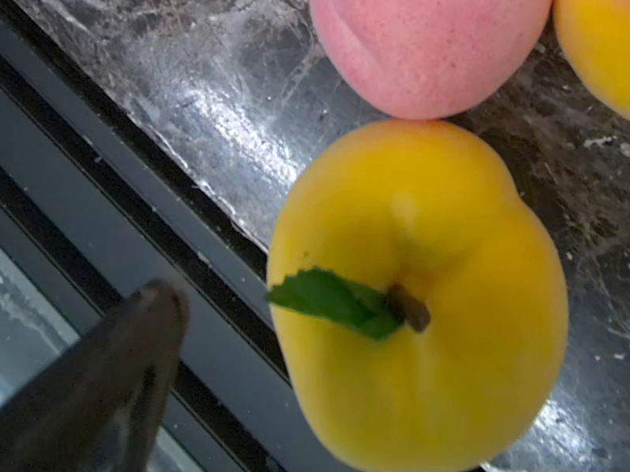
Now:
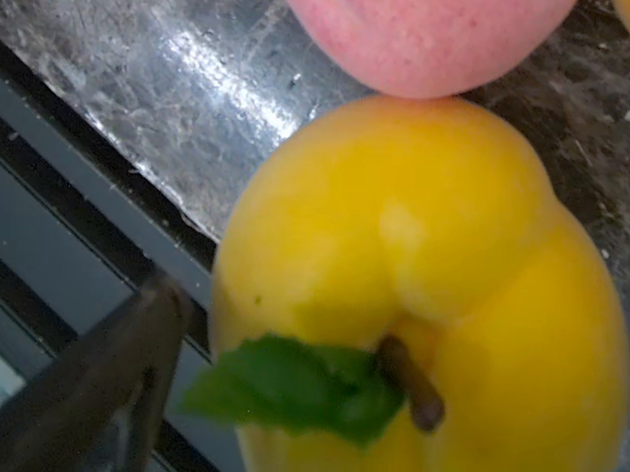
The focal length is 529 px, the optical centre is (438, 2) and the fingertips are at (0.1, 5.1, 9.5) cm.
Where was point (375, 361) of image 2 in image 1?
[385, 299]
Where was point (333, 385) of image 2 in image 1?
[357, 307]
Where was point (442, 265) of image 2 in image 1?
[433, 229]
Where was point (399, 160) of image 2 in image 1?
[403, 159]
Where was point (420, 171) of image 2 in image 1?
[417, 166]
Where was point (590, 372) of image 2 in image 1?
[534, 309]
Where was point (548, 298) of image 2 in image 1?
[505, 255]
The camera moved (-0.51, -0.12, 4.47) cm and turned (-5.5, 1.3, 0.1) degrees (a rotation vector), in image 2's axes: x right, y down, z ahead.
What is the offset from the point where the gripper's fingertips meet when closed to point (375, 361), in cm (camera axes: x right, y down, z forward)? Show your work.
Match in image 1: (385, 299)
Lens distortion: small
Corrected for the turn = (385, 299) rotated by (5.5, -1.3, -0.1) degrees = (376, 236)
Parallax in y = 236 - 361 = -125 px
Pixels from centre = 236 - 2 = 234 px
Depth = (focal length * move down - pixels from centre * move ahead) / parallax = (529 * (-0.12) - 234 * 4.47) / (-125) = (-63.48 - 1045.98) / (-125) = -1109.46 / (-125) = 8.9 cm
Right of the camera ~ -1.1 cm
Down from the camera ~ 5.6 cm
Offset = (right, down, depth) - fingertips = (-1.1, 5.6, 8.9) - (0.1, 5.1, 9.5) = (-1.2, 0.5, -0.6) cm
Between the fingers? yes
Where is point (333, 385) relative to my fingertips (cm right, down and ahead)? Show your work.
Match in image 1: (357, 307)
Lens distortion: small
Corrected for the turn = (357, 307) rotated by (5.5, -1.3, -0.1) degrees = (349, 244)
Parallax in y = 244 - 385 = -141 px
Pixels from centre = 244 - 2 = 242 px
Depth = (focal length * move down - pixels from centre * move ahead) / parallax = (529 * (-0.12) - 242 * 4.47) / (-141) = (-63.48 - 1081.74) / (-141) = -1145.22 / (-141) = 8.1 cm
Right of the camera ~ -1.6 cm
Down from the camera ~ 5.5 cm
Offset = (right, down, depth) - fingertips = (-1.6, 5.5, 8.1) - (0.1, 5.1, 9.5) = (-1.7, 0.4, -1.4) cm
Between the fingers? yes
